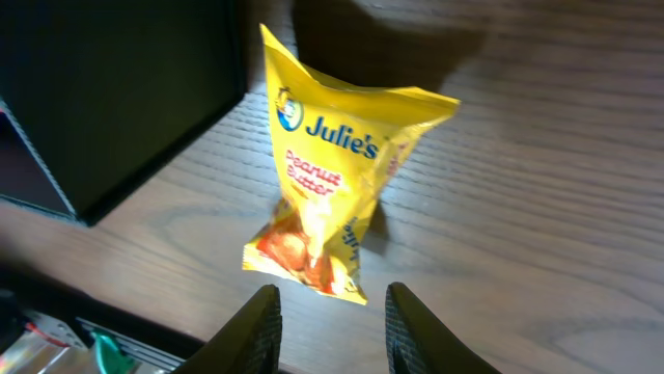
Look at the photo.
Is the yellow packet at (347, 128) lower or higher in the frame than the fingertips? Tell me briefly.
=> The yellow packet at (347, 128) is higher in the frame.
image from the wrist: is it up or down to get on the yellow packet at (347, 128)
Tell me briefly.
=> Head up to aim at the yellow packet at (347, 128).
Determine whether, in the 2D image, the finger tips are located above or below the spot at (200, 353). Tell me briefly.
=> In the 2D image, the finger tips are above the spot at (200, 353).
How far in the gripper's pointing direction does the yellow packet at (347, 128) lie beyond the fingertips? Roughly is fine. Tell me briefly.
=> 1 inch more.
